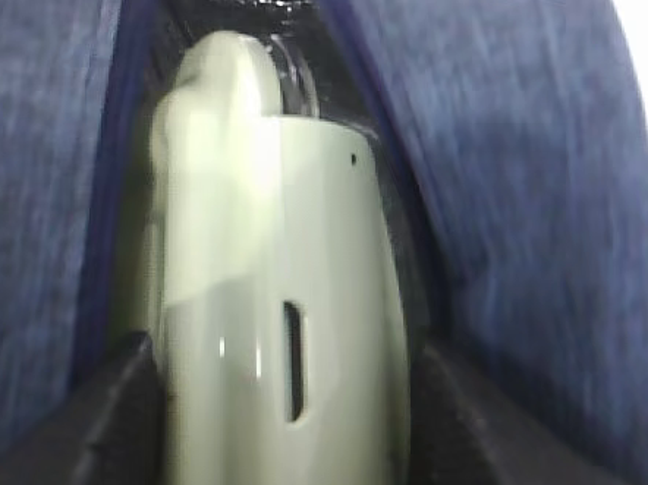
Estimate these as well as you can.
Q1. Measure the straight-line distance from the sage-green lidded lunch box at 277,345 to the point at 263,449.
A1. ~14 millimeters.

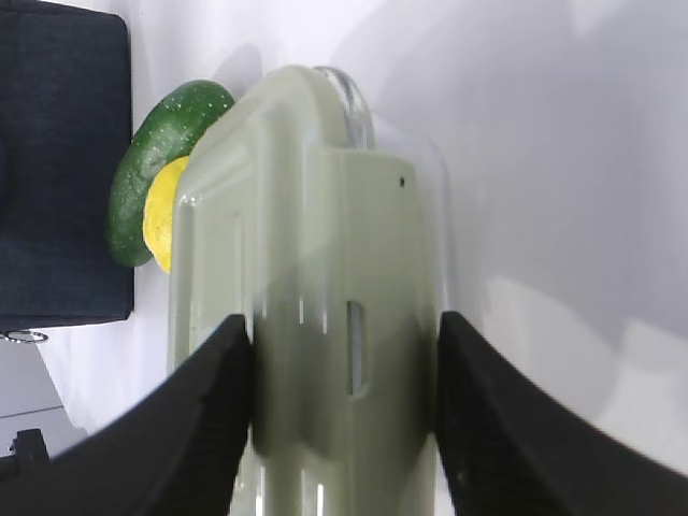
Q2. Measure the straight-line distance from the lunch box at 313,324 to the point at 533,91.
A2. ~92 millimeters.

